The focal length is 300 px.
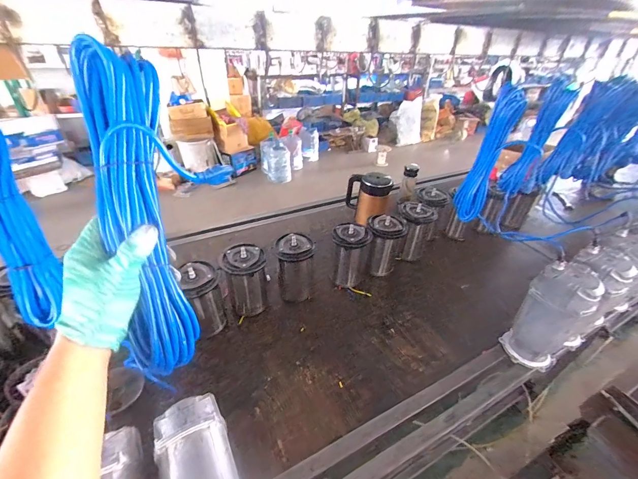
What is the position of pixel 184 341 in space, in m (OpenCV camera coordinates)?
(-0.163, 0.123, 0.359)

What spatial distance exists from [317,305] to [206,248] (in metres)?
0.531

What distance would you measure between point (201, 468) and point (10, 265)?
1.497 feet

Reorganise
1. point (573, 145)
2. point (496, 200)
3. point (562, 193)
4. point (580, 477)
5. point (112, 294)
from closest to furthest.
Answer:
point (112, 294) → point (580, 477) → point (573, 145) → point (496, 200) → point (562, 193)

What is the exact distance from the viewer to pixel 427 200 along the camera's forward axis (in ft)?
4.195

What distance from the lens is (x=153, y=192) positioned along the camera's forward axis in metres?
0.339

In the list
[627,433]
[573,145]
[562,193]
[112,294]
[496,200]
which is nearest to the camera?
[112,294]

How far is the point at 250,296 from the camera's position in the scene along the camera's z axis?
37.17 inches

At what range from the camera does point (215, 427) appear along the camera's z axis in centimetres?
59.4

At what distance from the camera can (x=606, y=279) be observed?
0.762 m

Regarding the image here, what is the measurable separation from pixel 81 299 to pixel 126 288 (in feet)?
0.130

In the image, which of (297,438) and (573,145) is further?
(573,145)

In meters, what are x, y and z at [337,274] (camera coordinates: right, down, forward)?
(0.067, 0.127, 1.072)

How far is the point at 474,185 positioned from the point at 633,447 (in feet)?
2.430

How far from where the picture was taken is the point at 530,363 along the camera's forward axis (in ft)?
2.785

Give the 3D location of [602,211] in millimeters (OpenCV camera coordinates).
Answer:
(1498, -149, 1567)

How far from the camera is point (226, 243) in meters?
1.263

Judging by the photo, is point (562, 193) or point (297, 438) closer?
point (297, 438)

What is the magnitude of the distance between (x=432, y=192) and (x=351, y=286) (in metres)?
0.571

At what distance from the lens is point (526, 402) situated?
147.0cm

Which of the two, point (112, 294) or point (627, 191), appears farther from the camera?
point (627, 191)

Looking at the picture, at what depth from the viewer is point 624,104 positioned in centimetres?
99.4

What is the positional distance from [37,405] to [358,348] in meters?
0.744
